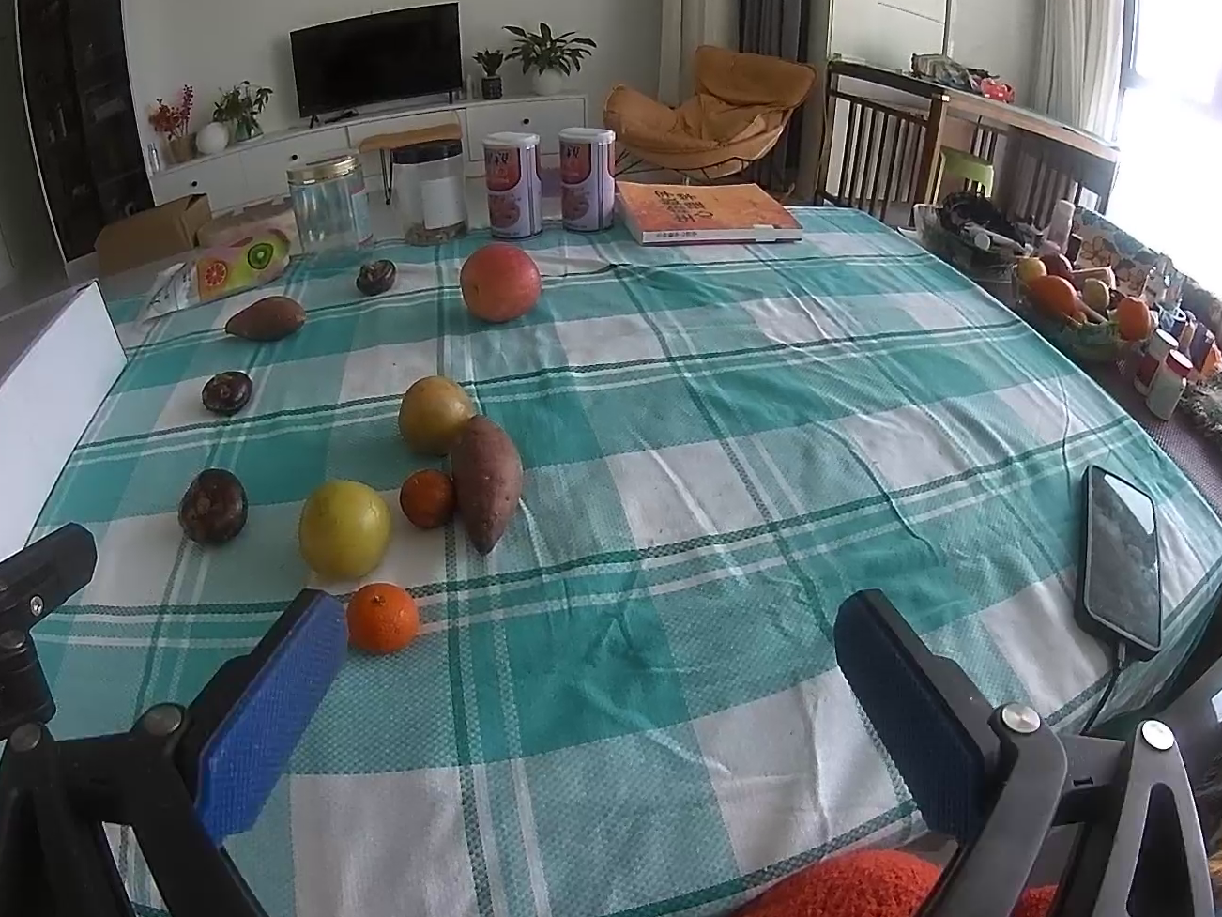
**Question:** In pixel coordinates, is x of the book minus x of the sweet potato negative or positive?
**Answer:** Positive.

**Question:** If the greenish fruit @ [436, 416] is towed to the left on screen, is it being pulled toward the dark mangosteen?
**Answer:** Yes.

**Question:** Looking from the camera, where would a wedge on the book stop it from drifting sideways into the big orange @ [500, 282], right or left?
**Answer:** Left.

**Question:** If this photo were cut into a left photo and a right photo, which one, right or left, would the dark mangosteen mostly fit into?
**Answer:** Left.

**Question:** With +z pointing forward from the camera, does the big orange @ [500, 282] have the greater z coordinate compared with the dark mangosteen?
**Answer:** Yes.

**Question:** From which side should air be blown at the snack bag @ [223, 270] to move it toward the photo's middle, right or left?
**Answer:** Left.

